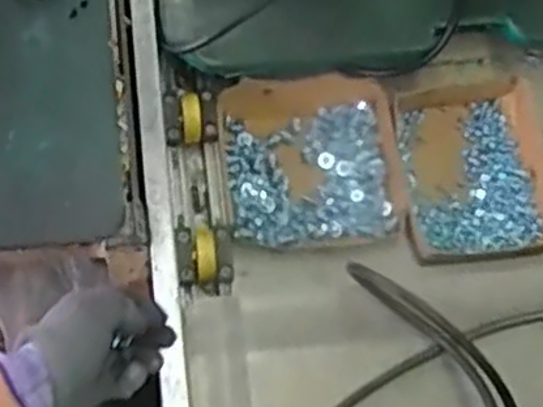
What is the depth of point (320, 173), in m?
0.799
